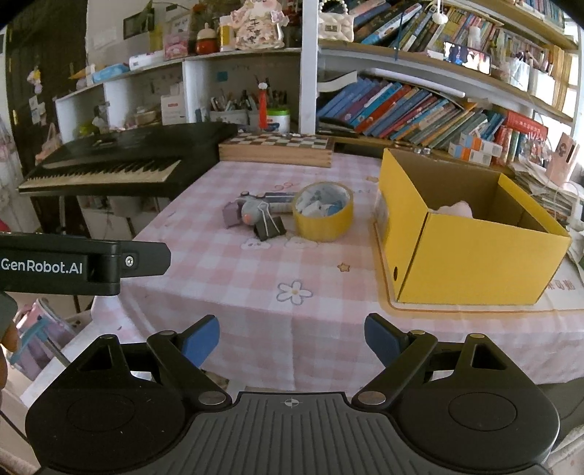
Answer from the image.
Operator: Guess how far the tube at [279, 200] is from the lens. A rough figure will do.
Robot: Roughly 16 inches.
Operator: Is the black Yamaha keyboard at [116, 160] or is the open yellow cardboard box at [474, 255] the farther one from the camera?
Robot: The black Yamaha keyboard.
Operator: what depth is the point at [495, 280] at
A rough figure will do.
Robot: Roughly 10 inches.
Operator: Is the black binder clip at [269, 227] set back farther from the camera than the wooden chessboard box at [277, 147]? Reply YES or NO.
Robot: NO.
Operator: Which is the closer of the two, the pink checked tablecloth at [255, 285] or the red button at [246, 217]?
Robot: The pink checked tablecloth.
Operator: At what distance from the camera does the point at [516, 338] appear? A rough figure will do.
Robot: Roughly 10 inches.
